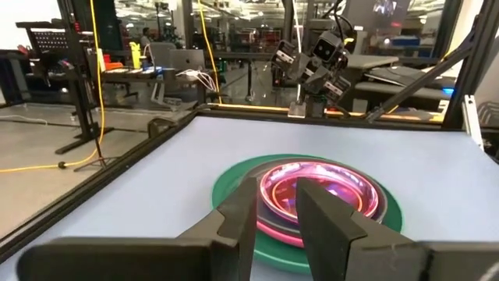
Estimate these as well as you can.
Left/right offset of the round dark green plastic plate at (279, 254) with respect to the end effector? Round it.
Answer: 2 cm to the right
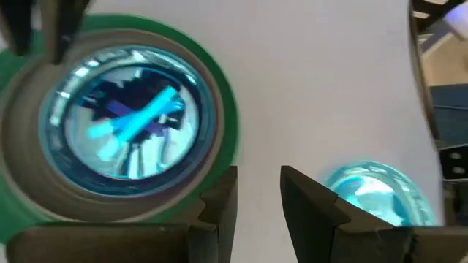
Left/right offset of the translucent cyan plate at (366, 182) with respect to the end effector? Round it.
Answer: 15 cm to the right
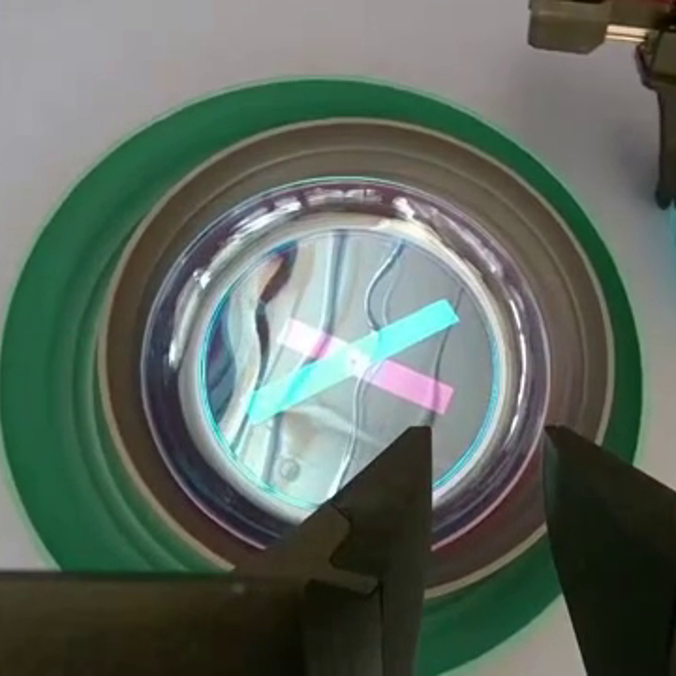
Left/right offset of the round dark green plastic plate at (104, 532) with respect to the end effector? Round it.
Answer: 12 cm to the left
